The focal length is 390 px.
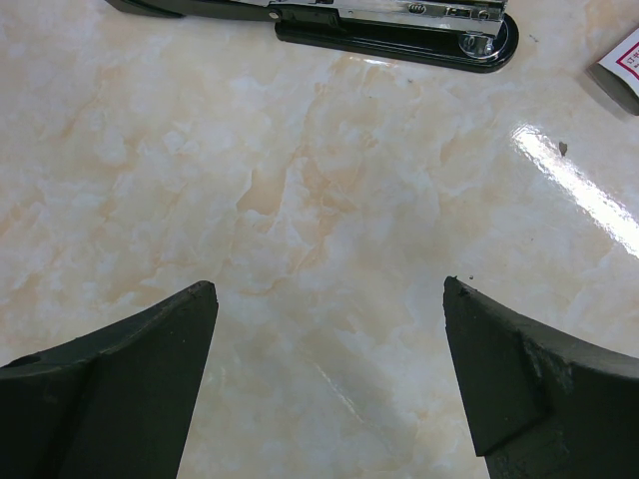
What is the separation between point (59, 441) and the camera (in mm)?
66

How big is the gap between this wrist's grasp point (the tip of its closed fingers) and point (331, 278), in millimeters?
104

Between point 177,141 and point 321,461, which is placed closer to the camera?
point 321,461

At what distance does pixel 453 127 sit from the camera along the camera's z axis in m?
0.241

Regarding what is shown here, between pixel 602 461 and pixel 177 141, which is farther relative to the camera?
pixel 177 141

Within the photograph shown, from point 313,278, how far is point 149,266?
12.1 cm

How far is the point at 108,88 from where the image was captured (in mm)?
292

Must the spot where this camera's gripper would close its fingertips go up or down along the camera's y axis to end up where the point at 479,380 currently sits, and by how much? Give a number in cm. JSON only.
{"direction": "down", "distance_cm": 2.1}

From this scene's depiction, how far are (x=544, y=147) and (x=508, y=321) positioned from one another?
0.569ft

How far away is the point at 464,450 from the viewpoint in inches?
9.16

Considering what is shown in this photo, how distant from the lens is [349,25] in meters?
0.245

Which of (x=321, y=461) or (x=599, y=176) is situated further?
(x=321, y=461)

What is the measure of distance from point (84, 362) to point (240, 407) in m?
0.209

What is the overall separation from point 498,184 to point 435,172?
0.038 metres

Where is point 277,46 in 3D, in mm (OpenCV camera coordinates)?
(-33, -133, 266)

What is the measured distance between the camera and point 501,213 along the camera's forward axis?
0.766 feet

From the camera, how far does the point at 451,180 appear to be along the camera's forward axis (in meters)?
0.240

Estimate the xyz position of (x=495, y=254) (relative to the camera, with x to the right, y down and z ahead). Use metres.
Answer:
(0.103, 0.009, 0.233)

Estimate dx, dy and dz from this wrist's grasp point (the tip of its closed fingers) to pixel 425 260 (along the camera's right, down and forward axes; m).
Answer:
(0.062, -0.006, 0.092)

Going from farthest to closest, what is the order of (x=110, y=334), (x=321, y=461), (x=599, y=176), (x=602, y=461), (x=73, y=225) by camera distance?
1. (x=73, y=225)
2. (x=321, y=461)
3. (x=599, y=176)
4. (x=110, y=334)
5. (x=602, y=461)

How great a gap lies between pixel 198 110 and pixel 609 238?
275mm

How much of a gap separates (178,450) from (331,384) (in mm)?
148

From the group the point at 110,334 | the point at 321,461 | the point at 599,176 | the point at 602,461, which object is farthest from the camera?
the point at 321,461

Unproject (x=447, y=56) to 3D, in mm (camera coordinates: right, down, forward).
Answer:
(75, -112, 236)

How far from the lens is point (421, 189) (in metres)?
0.244

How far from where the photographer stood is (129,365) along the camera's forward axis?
0.087 meters

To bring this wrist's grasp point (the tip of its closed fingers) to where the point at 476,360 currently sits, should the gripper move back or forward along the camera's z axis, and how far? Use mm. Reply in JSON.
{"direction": "back", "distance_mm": 36}
